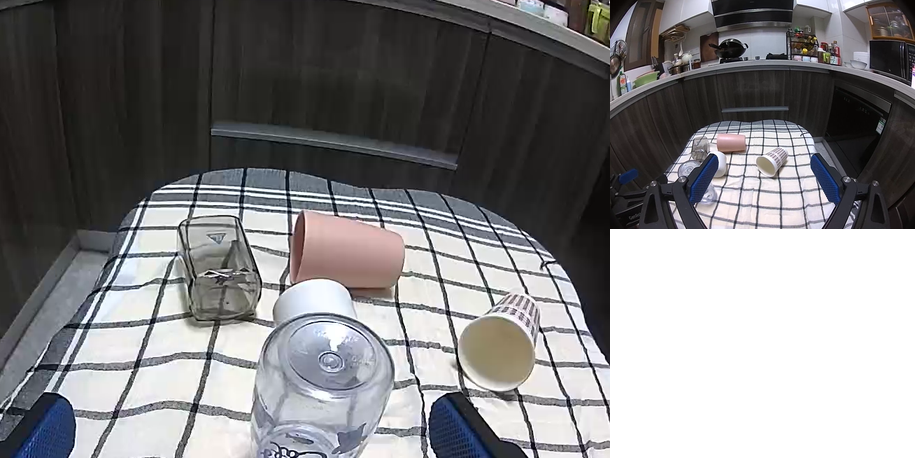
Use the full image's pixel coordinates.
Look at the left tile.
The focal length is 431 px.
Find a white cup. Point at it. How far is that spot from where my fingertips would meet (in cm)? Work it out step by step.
Where the fingertips would meet: at (250, 386), depth ~ 13.1 cm
White cup: at (313, 300), depth ~ 32.3 cm
Ahead = object depth - fingertip depth = 32.3 - 13.1 = 19.2 cm
Right of the fingertips ~ 4.7 cm
Down from the fingertips ~ -1.4 cm
Distance = sqrt(ahead**2 + right**2 + down**2) = sqrt(19.2**2 + 4.7**2 + (-1.4)**2) = 19.8 cm
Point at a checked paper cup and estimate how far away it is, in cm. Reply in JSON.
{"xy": [498, 349], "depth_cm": 32.1}
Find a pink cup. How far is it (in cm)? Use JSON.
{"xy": [344, 250], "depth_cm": 39.5}
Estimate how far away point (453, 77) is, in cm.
79.0
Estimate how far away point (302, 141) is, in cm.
93.2
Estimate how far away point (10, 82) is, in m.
0.706
